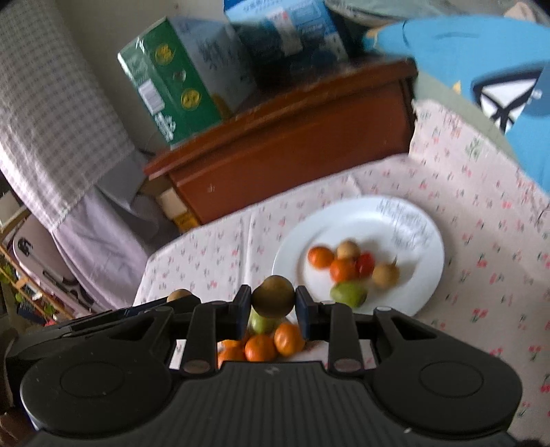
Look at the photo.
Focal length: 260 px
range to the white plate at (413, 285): 8.9 inches
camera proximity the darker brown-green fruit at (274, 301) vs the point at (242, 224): the darker brown-green fruit at (274, 301)
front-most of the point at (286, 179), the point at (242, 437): the point at (242, 437)
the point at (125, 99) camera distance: 26.2 inches
